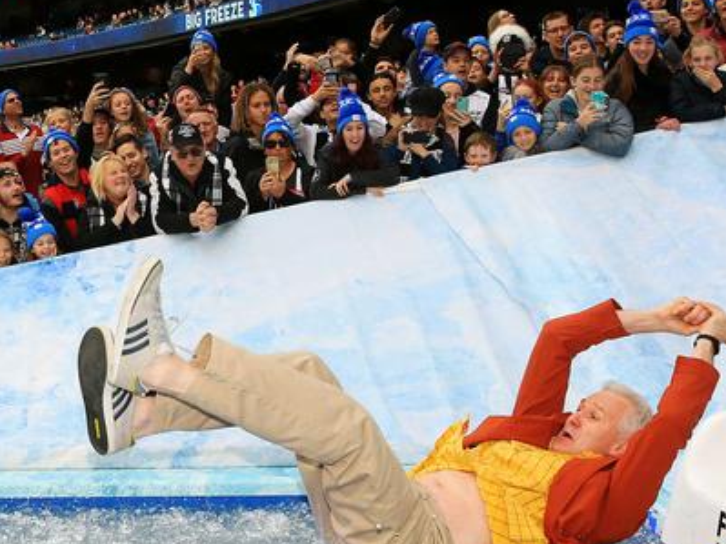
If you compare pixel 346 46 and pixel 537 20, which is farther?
pixel 537 20

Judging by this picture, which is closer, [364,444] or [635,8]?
[364,444]

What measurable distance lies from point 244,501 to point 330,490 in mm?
830

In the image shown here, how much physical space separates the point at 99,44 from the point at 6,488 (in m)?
21.5

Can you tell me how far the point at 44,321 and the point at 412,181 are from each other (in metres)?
1.62

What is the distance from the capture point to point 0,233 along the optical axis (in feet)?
12.5

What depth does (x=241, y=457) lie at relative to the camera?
116 inches

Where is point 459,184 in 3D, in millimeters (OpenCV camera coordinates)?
(398, -364, 3849)

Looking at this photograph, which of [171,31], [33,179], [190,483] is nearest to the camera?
[190,483]

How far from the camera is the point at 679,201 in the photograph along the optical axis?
385 centimetres

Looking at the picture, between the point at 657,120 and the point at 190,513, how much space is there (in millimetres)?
2664

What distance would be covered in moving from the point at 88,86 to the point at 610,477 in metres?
25.4

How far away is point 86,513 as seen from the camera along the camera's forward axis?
274 cm

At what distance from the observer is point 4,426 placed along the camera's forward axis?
3160 millimetres

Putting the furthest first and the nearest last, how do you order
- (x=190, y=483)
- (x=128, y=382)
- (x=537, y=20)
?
(x=537, y=20) → (x=190, y=483) → (x=128, y=382)

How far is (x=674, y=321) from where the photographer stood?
7.01 ft

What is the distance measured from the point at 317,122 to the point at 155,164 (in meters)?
0.92

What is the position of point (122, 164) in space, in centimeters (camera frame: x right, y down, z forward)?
(-107, -48, 401)

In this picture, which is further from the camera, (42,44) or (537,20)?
(42,44)

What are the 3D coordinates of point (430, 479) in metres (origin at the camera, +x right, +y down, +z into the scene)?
(0.16, 0.49, 2.25)

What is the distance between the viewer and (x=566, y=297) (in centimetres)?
351

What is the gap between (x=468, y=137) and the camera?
421 cm

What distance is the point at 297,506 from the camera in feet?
9.02
